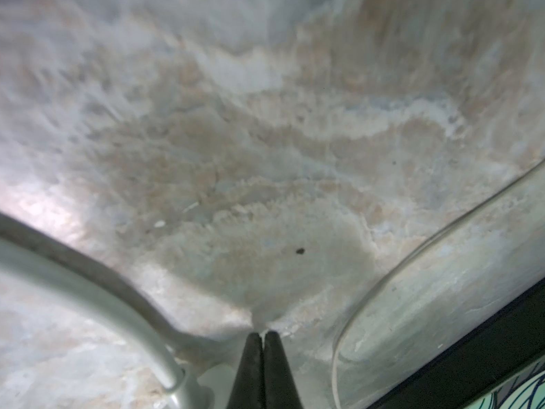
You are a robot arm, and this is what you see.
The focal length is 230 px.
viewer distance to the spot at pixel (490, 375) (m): 0.249
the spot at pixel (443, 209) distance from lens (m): 0.110
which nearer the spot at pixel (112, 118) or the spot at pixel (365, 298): spot at pixel (112, 118)
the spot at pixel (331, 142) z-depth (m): 0.067
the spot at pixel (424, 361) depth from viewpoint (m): 0.271
